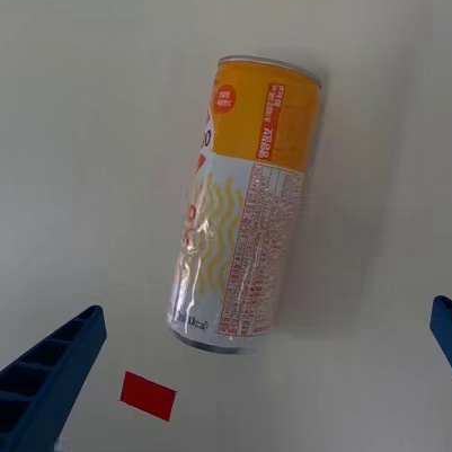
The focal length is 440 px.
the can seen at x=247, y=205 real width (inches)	2.1
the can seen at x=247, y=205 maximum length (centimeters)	13.1
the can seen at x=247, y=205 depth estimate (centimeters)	19.5
